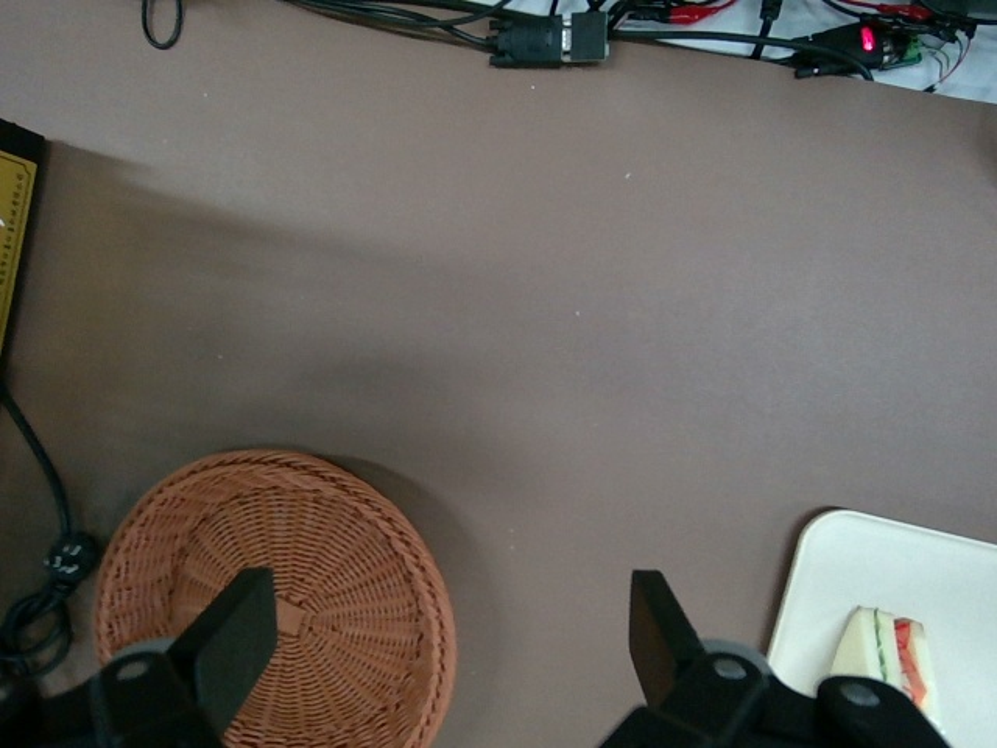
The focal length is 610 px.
> Please report the distance between the fingertips and the basket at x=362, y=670. Use centimetres. Roughly is fine.
40
